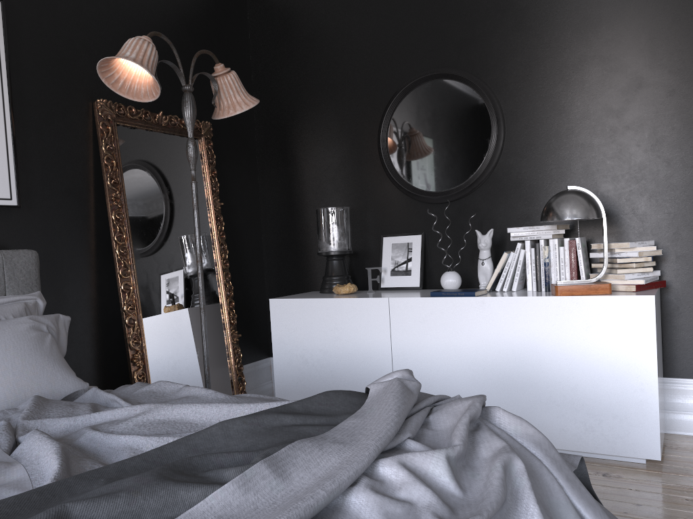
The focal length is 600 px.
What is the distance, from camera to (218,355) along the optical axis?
4251 mm

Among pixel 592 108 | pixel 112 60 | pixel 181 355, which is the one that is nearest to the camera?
pixel 112 60

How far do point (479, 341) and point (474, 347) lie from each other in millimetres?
47

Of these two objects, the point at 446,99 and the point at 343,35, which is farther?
the point at 343,35

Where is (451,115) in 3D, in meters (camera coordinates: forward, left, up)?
(4.09, -0.71, 1.06)

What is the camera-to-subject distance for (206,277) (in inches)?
167

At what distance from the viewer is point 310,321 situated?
402 cm

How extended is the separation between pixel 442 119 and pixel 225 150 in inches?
66.2

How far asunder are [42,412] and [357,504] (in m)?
1.25

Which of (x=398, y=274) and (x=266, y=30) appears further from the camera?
(x=266, y=30)

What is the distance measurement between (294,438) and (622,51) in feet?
10.4

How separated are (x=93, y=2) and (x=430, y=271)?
2757mm

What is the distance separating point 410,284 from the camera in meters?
4.24

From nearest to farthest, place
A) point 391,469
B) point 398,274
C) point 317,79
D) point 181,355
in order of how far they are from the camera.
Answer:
point 391,469
point 181,355
point 398,274
point 317,79

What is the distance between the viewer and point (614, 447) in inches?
123

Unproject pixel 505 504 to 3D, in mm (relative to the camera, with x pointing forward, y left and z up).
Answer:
(1454, -386, -565)

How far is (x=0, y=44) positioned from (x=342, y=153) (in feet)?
7.57

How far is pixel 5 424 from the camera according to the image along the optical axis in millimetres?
1798

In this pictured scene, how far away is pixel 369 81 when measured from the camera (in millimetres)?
4417

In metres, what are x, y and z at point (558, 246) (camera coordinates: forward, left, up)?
(3.51, -1.24, 0.14)

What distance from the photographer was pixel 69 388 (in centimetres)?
252

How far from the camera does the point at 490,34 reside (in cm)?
395
